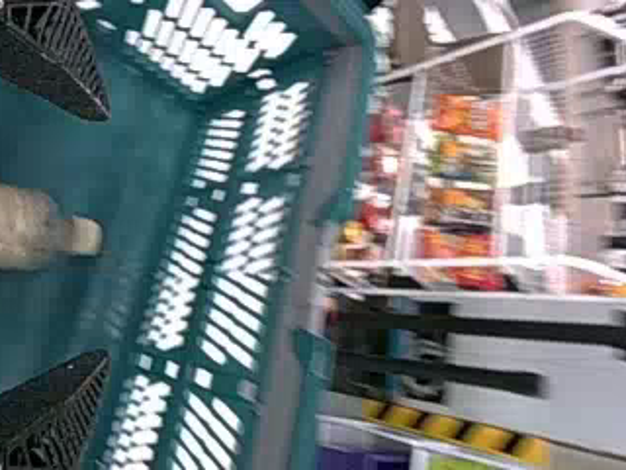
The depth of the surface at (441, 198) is 1.348 m.
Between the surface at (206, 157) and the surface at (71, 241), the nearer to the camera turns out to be the surface at (71, 241).
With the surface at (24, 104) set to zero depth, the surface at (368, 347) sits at 1.781 m.
